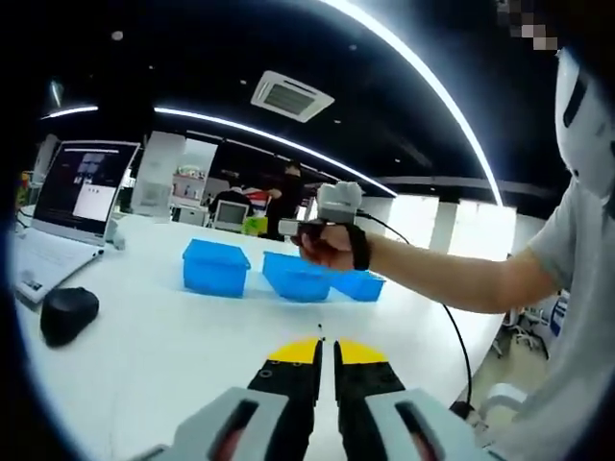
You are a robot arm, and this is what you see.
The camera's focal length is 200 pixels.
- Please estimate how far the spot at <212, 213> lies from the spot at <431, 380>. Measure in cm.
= 286
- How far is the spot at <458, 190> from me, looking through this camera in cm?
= 365
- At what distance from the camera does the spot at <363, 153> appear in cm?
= 362
